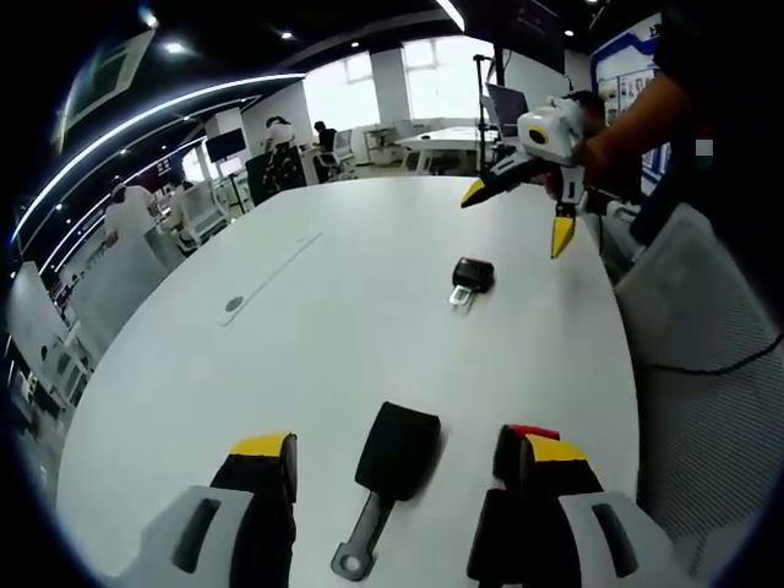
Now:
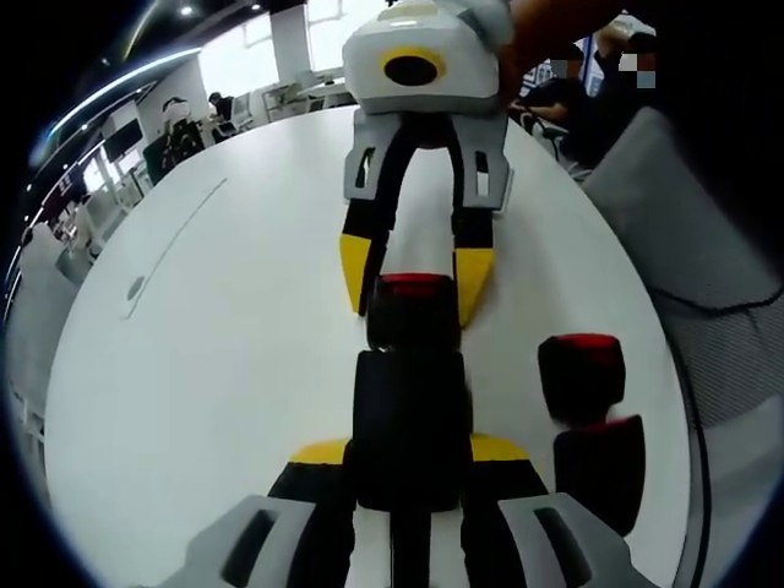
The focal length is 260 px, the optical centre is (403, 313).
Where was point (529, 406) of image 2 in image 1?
[479, 466]
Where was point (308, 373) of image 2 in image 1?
[353, 408]
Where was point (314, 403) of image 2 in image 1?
[351, 426]
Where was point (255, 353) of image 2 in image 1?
[324, 387]
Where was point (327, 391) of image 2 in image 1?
[361, 421]
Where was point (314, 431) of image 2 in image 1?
[345, 441]
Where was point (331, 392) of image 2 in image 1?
[363, 423]
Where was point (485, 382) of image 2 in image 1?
[455, 443]
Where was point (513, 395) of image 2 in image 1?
[471, 456]
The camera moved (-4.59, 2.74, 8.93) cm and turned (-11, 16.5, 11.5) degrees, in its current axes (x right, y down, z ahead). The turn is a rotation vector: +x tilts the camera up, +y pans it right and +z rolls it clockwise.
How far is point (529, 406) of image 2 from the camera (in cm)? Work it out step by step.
Same point in image 1: (479, 466)
Lens distortion: too large to triangulate
Depth by eye: about 12.9 cm
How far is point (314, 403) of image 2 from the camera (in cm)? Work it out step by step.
Same point in image 1: (351, 426)
Lens distortion: too large to triangulate
Depth by eye: about 13.5 cm
